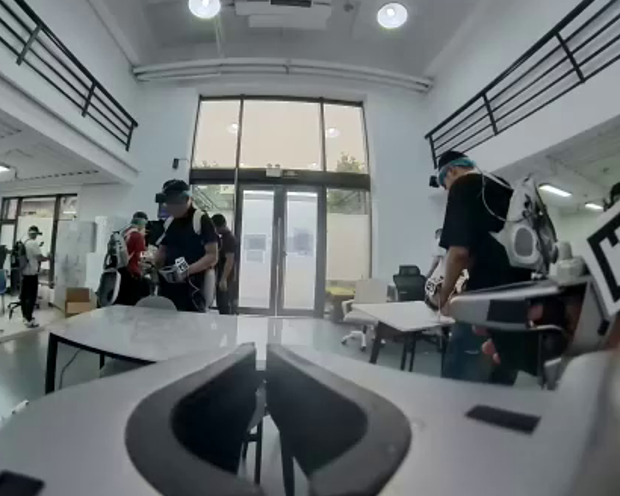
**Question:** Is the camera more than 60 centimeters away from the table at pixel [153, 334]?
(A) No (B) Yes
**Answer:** B

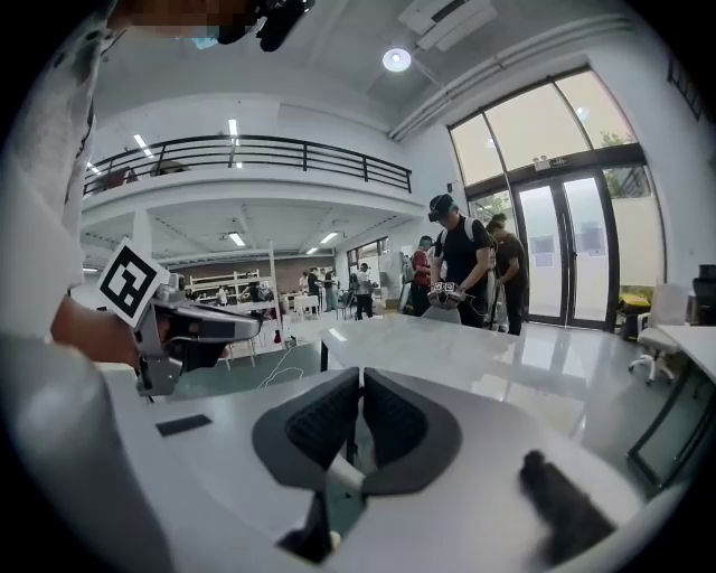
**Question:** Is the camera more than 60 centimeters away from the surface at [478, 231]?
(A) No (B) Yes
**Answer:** B

